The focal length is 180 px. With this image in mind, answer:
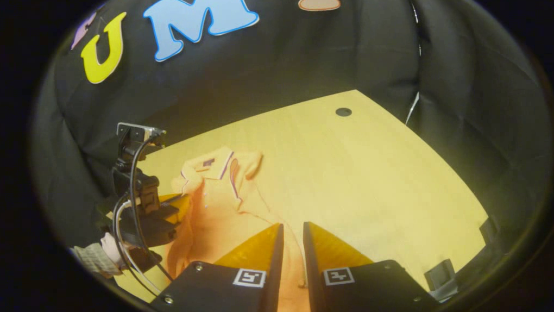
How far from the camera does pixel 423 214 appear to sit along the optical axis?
0.22 meters

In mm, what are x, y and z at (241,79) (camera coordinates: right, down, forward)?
(-124, -288, 523)

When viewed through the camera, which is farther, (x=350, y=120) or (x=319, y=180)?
(x=350, y=120)

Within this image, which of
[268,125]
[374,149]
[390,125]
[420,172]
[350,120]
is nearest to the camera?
[420,172]

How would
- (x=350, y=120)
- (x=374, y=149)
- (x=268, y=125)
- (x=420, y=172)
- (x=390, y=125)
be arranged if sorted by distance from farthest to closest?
(x=268, y=125) → (x=350, y=120) → (x=390, y=125) → (x=374, y=149) → (x=420, y=172)

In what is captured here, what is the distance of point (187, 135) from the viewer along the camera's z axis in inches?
25.79

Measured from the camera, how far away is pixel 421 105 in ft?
1.55

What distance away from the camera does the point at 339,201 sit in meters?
0.31

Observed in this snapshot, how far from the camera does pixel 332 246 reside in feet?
0.33

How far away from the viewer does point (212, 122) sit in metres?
0.64

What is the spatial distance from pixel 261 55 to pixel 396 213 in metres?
0.60

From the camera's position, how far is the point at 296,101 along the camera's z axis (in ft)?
2.09

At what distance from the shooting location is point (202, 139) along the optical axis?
633 millimetres

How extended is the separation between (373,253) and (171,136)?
78.9 centimetres

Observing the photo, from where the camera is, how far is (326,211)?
1.002 ft

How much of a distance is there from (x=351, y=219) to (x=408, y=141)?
0.28m

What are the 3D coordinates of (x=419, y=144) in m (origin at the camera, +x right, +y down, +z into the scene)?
(0.363, -0.030, 0.339)

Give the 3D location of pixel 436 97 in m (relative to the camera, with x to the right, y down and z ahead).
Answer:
(0.543, -0.226, 0.373)

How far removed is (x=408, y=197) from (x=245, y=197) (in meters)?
0.34

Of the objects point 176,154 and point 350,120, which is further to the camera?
point 176,154

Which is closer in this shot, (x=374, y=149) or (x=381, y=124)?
(x=374, y=149)

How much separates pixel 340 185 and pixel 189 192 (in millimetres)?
380

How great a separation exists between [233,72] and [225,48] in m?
0.10
